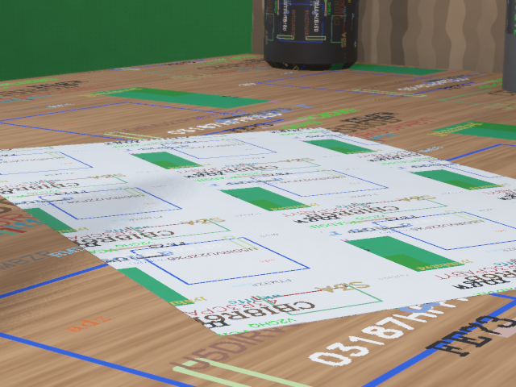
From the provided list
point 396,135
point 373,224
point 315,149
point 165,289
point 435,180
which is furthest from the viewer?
point 396,135

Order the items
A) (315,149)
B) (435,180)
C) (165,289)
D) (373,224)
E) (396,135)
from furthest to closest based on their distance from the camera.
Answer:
(396,135)
(315,149)
(435,180)
(373,224)
(165,289)

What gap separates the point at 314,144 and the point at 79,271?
0.838 ft

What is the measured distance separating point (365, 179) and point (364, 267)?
0.145 metres

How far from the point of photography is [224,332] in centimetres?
31.1

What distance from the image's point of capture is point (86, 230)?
41.9 cm

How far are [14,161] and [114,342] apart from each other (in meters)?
0.261

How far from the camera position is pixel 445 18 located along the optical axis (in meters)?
1.010

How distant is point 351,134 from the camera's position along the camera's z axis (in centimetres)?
64.1

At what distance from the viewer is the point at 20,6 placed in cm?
398.7

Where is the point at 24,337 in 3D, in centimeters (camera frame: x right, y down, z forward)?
(-5.9, 3.7, 30.6)

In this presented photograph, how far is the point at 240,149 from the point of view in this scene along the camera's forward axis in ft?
1.927

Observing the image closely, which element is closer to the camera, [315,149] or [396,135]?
[315,149]

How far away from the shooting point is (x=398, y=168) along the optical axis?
0.542m

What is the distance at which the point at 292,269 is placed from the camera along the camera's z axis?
1.219ft

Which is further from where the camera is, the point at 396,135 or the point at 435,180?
the point at 396,135

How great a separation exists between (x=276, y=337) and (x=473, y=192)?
20.6 cm

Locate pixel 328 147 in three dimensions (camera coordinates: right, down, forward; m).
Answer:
(0.035, -0.023, 0.595)

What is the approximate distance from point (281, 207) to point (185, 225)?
0.155ft

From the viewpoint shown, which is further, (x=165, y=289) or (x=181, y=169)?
(x=181, y=169)

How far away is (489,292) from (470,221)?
9.3 cm

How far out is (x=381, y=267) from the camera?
1.233 feet

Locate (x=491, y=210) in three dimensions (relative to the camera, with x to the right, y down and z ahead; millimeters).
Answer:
(89, 7, 458)
